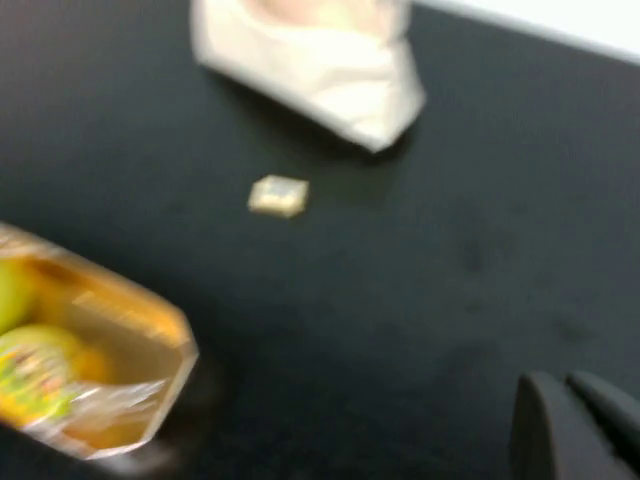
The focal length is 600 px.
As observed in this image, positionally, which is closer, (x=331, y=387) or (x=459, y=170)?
(x=331, y=387)

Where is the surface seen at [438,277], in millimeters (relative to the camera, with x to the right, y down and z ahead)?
(88, 18, 442)

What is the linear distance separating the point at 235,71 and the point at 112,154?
0.420 ft

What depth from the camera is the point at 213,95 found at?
1.744 ft

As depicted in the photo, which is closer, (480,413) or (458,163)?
(480,413)

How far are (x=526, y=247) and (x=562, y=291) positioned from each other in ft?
0.135

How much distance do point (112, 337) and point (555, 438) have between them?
14.71 inches

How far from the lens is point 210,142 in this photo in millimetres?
507

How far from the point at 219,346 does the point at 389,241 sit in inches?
5.81

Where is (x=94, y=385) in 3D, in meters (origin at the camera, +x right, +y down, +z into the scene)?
(-0.145, 0.086, 0.397)

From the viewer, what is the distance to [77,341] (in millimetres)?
417

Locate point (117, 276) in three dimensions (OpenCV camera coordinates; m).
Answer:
(-0.147, 0.017, 0.447)

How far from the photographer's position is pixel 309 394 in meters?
0.403

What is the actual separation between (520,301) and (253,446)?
0.687 feet

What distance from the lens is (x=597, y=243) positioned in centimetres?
45.3

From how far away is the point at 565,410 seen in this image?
9.7cm

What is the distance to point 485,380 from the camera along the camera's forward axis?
40.5 cm

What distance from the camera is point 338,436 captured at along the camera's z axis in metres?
0.390

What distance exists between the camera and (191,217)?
0.471 metres

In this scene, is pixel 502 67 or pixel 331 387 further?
pixel 502 67

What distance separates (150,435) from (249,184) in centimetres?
20.5
